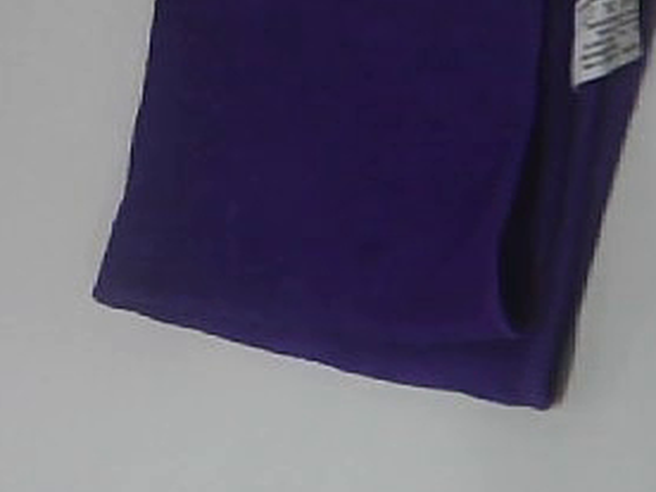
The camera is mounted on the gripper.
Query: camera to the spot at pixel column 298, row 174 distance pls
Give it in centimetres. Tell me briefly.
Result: I'd say 38.2 centimeters.
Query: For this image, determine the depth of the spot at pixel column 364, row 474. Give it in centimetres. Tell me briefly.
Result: Maybe 37.3 centimeters.
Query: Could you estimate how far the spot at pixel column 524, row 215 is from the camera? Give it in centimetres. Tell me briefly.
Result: Approximately 34.5 centimeters.
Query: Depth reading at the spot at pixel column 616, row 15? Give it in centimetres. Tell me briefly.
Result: 34.1 centimeters.
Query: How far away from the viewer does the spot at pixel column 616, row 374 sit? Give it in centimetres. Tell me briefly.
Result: Roughly 33.8 centimeters from the viewpoint.
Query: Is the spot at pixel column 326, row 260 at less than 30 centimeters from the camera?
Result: No.
